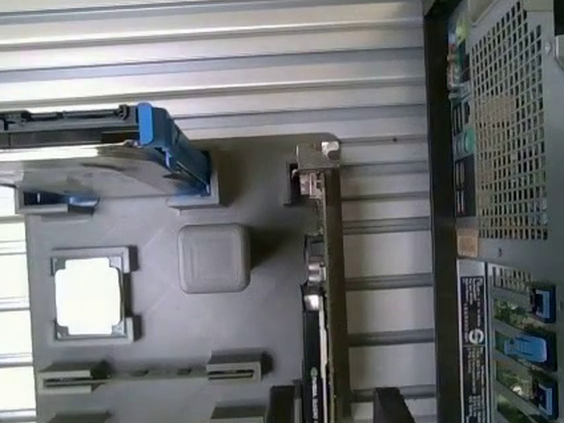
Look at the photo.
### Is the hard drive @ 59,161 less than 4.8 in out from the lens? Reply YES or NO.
NO

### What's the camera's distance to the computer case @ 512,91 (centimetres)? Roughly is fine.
Roughly 26 cm

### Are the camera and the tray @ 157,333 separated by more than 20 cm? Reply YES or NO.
YES

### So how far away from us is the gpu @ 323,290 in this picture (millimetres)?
Roughly 287 mm

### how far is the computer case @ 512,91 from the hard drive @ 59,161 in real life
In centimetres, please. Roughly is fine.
Roughly 21 cm

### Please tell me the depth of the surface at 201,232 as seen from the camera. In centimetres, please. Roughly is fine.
Roughly 22 cm

